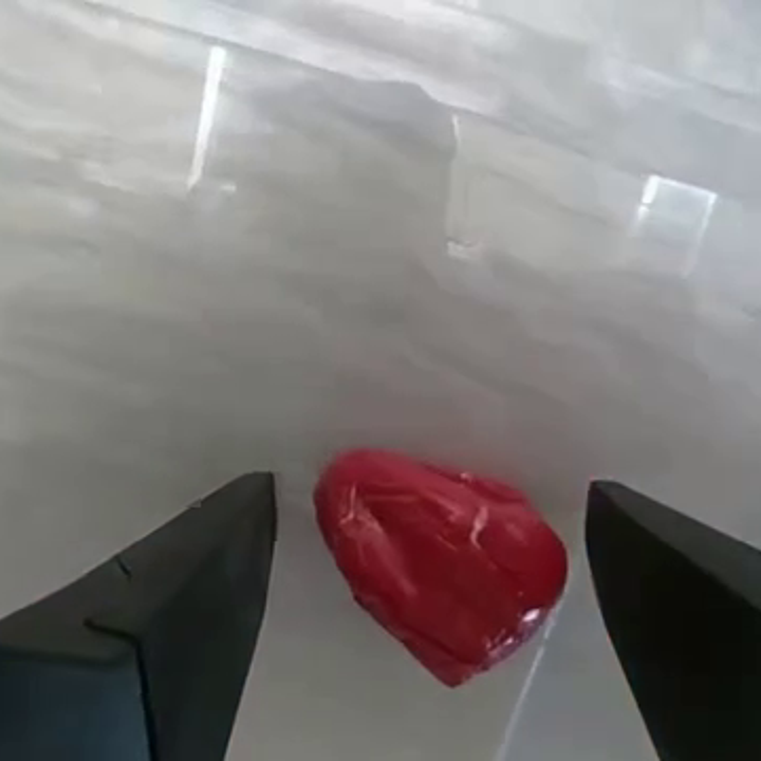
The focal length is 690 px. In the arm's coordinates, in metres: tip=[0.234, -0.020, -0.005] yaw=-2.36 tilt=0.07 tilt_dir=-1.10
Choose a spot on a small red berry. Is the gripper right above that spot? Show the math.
Small red berry: at (438, 561)
Spot straight below the gripper: (441, 498)
Error right in the image ≈ -0.001 m
Error up in the image ≈ -0.003 m
Image right, in the arm's axes = (cos(yaw), sin(yaw)) = (cos(-2.36), sin(-2.36)) = (-0.710, -0.704)
Image up, in the arm's axes = (-sin(yaw), cos(yaw)) = (0.704, -0.710)
Move = error right · image right + error up · image up = -0.001 · (-0.710, -0.704) + (-0.003) · (0.704, -0.710) = (-0.001, 0.003) m
New position = tip + move = (0.234, -0.020) + (-0.001, 0.003) = (0.233, -0.017) m
Length of the move = √((-0.001)² + 0.003²) = 0.003 m
Lined up (within 0.02 m)? 0.003 < 0.02, so yes
